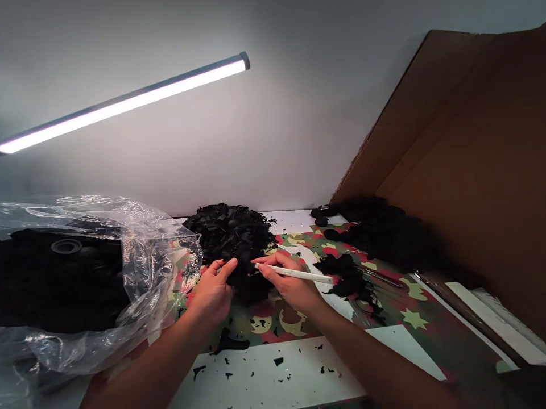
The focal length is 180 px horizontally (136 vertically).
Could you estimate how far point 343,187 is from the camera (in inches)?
24.29

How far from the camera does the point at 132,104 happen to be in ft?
0.673

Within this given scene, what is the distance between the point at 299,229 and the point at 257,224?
0.440 feet

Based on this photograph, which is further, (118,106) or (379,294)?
(379,294)

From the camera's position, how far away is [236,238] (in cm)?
45.4

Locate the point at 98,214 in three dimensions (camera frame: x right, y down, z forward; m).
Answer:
(-0.339, 0.026, 0.298)

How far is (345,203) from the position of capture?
65.5cm

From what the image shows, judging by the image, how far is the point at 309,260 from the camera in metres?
0.460

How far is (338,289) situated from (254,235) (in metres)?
0.234

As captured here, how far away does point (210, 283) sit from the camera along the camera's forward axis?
287mm

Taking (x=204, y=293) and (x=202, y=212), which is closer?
(x=204, y=293)

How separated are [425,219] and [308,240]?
0.963ft

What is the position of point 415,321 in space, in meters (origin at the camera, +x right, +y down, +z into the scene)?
(0.254, 0.285, 0.376)

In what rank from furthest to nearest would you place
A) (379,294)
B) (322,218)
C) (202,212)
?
(322,218), (202,212), (379,294)

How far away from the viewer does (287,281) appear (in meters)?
0.288

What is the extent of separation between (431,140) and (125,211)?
0.730 m

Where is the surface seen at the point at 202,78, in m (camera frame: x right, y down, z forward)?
(-0.092, -0.220, 0.216)

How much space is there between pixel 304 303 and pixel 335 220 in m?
0.400

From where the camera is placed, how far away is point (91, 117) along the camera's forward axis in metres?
0.198

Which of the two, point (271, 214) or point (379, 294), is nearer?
point (379, 294)

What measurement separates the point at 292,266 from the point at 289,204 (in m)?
0.353

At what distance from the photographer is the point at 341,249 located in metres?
0.515

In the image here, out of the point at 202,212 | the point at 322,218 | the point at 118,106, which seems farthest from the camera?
the point at 322,218
